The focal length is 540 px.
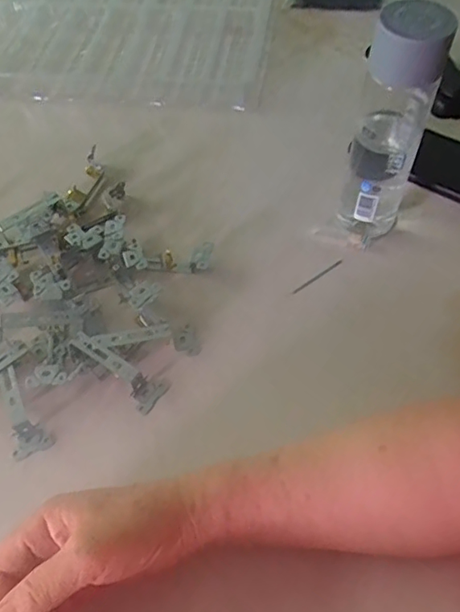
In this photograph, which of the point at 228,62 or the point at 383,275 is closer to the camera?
the point at 383,275

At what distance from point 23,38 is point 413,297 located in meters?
0.63

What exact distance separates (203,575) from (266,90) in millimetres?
552

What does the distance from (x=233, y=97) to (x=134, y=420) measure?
1.382ft

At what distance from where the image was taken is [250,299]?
51.8 centimetres

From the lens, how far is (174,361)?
476 mm

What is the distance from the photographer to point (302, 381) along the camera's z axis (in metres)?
0.46

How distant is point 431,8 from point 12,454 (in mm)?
451

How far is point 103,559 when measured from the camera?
30.2cm

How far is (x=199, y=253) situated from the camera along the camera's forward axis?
513 millimetres

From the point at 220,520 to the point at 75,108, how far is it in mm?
536

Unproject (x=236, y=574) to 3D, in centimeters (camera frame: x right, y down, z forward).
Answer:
(0.5, 18.4, 36.5)

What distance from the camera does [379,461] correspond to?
34.5cm

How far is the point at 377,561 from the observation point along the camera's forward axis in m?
0.37

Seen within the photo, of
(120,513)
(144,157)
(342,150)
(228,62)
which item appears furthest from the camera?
(228,62)

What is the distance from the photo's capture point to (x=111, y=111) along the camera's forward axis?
2.198ft

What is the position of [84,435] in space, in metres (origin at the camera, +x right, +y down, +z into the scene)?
(-0.119, 0.106, 0.439)

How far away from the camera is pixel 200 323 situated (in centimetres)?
50.0

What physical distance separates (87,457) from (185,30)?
1.945 feet

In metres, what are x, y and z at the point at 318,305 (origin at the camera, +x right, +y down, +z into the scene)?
(0.083, 0.000, 0.509)

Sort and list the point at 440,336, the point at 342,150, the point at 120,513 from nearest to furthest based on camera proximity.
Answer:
the point at 120,513
the point at 440,336
the point at 342,150

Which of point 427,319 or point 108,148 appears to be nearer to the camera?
point 427,319

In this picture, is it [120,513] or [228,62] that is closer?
[120,513]
